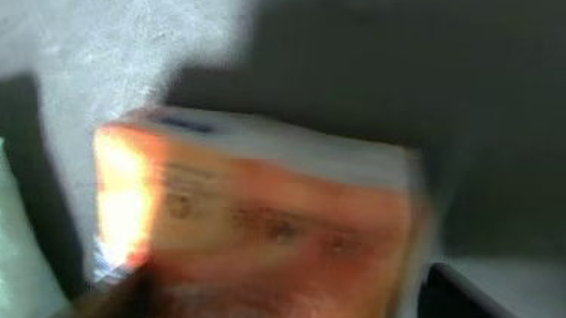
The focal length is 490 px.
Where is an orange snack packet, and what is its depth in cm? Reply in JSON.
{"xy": [266, 212], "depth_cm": 7.6}
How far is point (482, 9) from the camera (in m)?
0.088
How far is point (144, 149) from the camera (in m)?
0.080
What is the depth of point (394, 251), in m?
0.074
